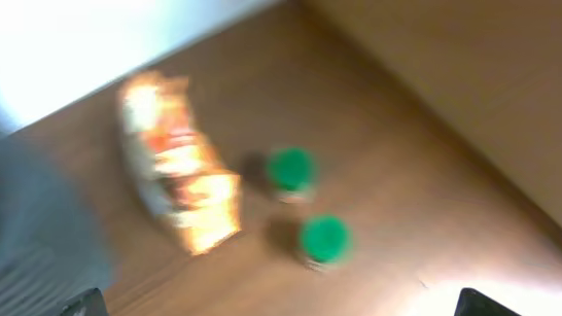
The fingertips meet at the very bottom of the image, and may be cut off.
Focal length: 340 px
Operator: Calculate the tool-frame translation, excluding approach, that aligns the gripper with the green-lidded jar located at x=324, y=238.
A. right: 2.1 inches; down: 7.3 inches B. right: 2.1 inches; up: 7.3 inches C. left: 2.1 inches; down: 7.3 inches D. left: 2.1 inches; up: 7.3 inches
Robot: A.
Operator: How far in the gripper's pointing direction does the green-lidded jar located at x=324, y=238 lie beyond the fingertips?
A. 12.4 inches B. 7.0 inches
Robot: A.
